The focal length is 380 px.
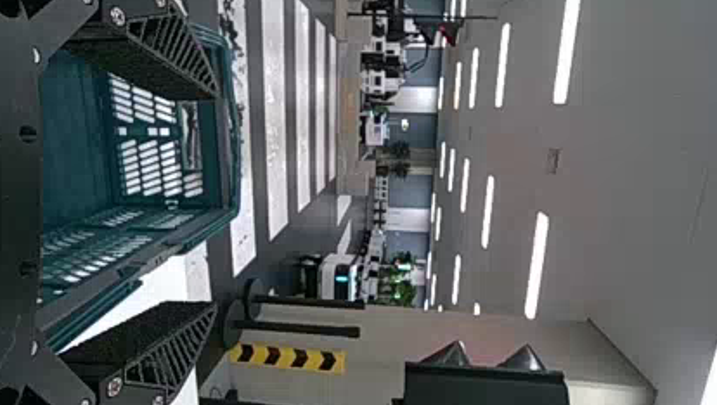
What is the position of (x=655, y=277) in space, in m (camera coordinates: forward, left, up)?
(2.308, -1.827, -0.464)

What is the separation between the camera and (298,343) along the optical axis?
8.589 feet

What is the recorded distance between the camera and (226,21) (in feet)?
7.448

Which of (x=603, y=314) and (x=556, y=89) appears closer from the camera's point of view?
(x=603, y=314)

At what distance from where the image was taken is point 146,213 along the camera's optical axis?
43.0 centimetres

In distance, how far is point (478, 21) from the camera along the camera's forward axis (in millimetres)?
7734

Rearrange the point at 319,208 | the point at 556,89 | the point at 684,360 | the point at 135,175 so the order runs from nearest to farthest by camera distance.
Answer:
the point at 135,175
the point at 684,360
the point at 556,89
the point at 319,208

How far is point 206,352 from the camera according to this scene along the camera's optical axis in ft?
7.302

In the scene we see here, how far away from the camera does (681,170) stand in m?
2.137

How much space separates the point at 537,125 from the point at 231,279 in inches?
147.22

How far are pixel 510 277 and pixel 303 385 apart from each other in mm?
3494

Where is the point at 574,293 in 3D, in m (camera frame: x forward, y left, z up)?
(3.285, -1.885, -0.797)

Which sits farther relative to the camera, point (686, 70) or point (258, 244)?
point (258, 244)

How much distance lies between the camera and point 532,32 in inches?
182.50

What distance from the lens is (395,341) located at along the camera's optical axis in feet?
8.884

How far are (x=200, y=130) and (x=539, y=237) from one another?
423.4 cm

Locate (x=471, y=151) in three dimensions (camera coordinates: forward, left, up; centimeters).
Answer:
(798.2, -240.2, 108.7)

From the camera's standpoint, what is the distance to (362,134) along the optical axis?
8.991 metres

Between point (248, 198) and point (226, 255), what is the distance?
1.667 ft

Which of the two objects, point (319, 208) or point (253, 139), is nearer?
point (253, 139)

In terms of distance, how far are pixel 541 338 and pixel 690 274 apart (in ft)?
3.459

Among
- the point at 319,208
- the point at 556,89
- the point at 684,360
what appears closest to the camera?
the point at 684,360

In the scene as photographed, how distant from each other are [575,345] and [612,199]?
1.101 metres
